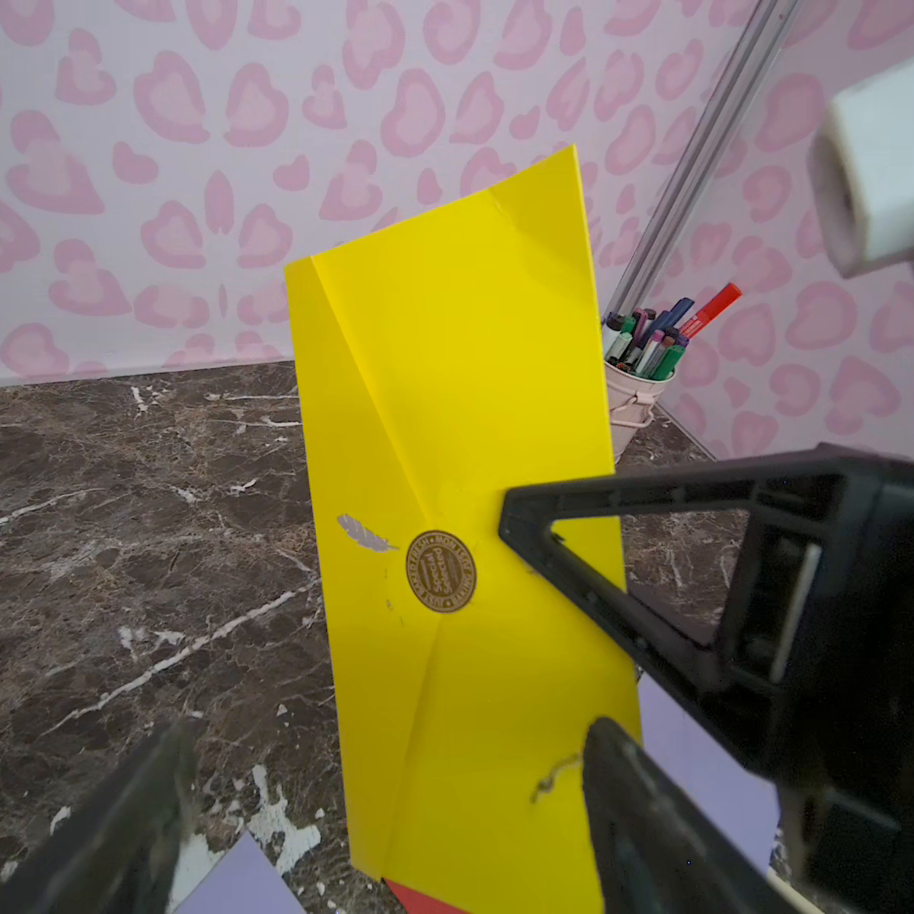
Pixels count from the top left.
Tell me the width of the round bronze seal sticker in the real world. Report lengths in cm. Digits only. 2.2
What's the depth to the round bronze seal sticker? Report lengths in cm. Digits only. 15.5
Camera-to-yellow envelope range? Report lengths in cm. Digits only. 14.7
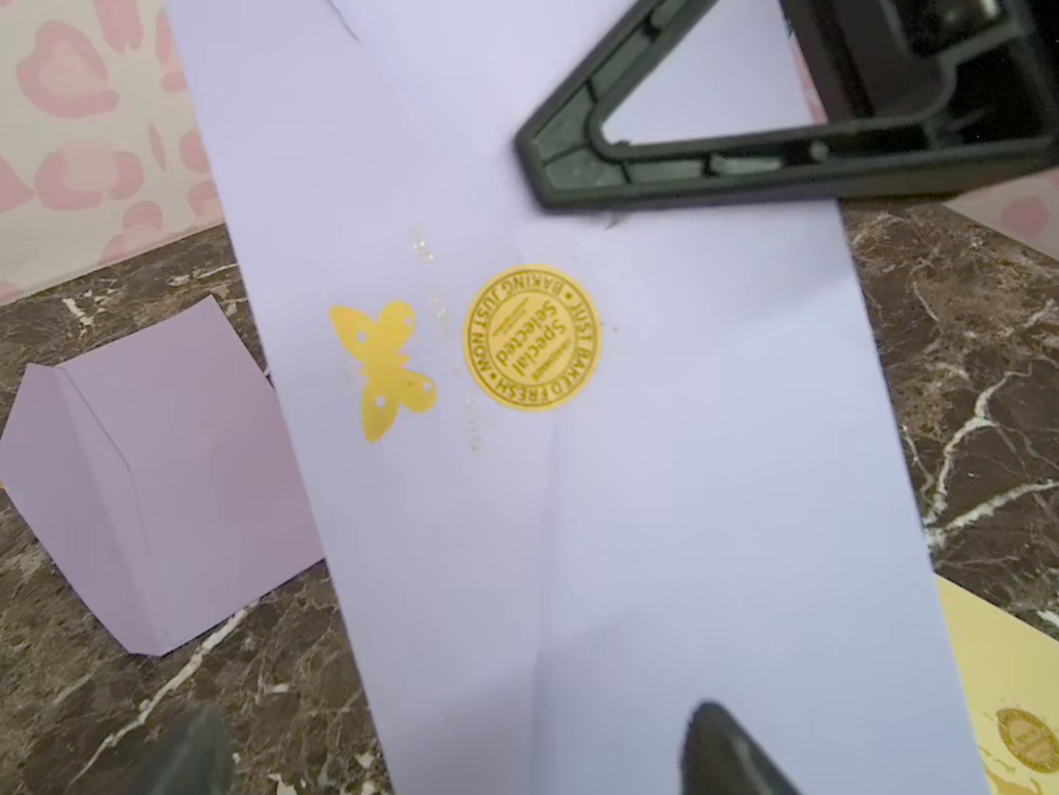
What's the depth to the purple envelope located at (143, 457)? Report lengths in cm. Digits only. 40.4
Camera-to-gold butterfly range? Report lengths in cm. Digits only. 13.2
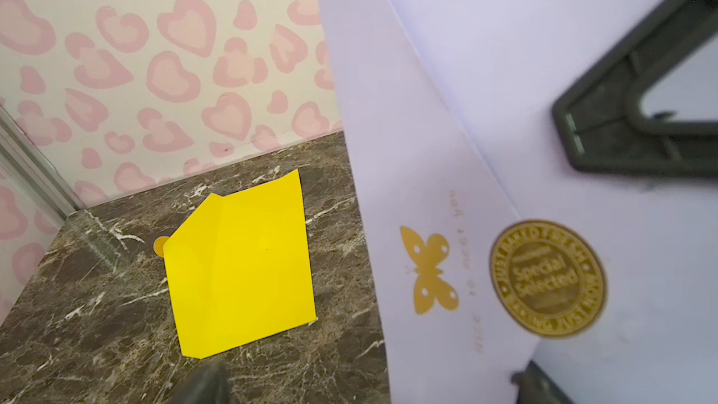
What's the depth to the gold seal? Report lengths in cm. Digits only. 8.0
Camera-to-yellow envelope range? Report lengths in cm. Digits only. 43.2
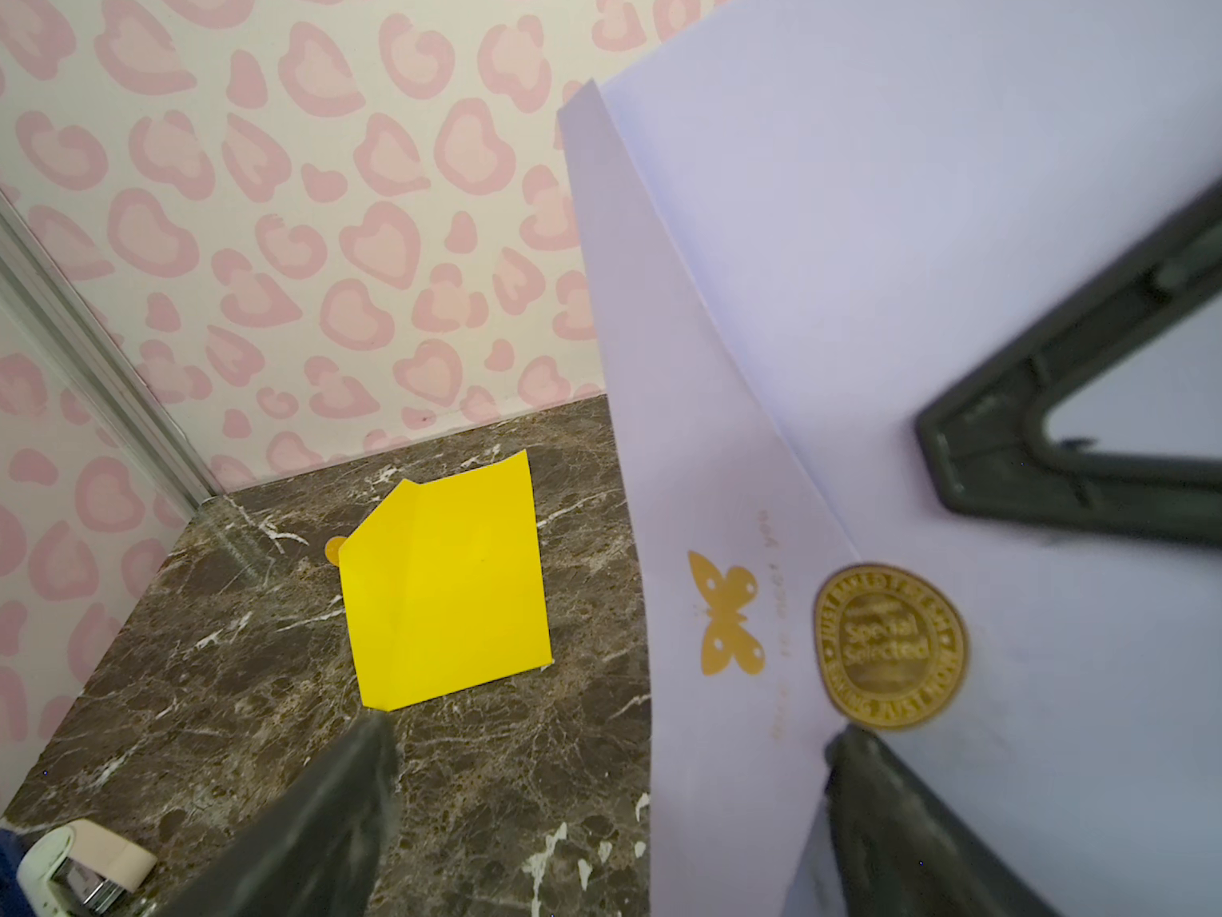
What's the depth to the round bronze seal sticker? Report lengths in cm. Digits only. 7.6
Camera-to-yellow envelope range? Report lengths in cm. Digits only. 44.1
